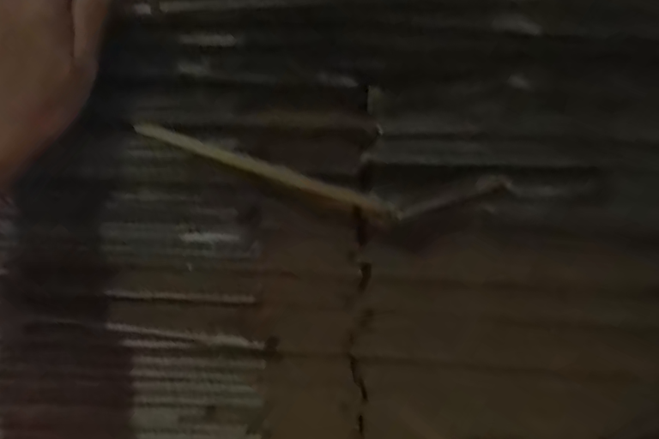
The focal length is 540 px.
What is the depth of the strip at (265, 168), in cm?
36.2
